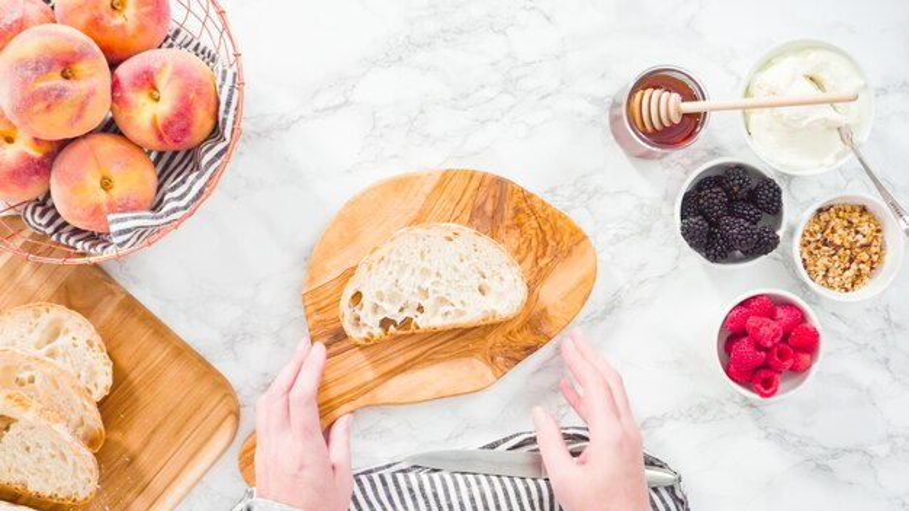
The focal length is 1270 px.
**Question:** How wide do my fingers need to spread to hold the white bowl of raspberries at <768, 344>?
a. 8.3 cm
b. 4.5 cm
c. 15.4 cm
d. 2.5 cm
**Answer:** a

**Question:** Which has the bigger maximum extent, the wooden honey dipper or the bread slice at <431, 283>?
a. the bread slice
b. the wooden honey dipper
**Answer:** b

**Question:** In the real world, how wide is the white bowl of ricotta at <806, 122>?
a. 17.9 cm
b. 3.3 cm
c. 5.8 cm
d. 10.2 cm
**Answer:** d

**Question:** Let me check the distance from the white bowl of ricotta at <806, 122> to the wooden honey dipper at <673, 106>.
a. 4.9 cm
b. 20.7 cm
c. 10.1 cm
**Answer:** c

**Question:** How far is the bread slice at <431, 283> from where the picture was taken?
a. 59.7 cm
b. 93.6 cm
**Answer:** b

